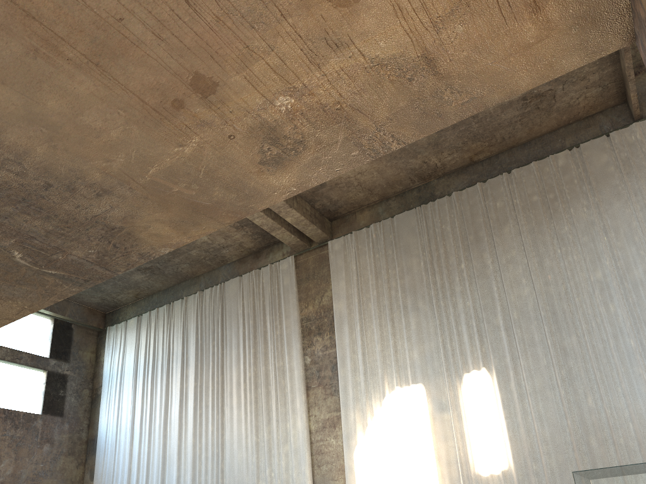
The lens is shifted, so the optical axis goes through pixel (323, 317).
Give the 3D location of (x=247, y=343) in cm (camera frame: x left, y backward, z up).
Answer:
(203, -1489, -72)

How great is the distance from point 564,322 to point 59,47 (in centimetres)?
985

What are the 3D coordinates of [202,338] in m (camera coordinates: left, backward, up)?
(3.45, -15.92, -0.63)

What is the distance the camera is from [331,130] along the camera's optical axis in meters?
3.73

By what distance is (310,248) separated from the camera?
48.4ft

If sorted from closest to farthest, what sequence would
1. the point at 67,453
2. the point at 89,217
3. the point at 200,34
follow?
the point at 200,34 < the point at 89,217 < the point at 67,453

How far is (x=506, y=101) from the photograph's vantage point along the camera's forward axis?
36.7ft

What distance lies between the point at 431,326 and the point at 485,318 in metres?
1.18

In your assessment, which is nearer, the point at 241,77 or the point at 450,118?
the point at 241,77

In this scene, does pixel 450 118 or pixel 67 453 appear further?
pixel 67 453

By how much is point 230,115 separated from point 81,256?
2.28 metres

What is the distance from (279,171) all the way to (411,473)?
28.6 ft

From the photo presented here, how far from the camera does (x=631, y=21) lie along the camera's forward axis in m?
3.09

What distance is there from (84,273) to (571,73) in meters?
9.80

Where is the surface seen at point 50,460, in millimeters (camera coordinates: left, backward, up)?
(8040, -16376, -4261)

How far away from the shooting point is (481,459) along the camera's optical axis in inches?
421

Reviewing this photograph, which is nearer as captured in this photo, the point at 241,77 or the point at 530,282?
the point at 241,77

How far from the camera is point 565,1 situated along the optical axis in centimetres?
295

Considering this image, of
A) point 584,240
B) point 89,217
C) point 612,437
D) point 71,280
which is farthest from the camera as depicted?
point 584,240

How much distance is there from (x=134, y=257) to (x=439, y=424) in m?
7.96

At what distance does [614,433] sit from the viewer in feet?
31.4

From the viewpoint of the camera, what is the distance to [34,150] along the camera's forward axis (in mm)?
3714

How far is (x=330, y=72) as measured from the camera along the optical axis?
10.7 ft
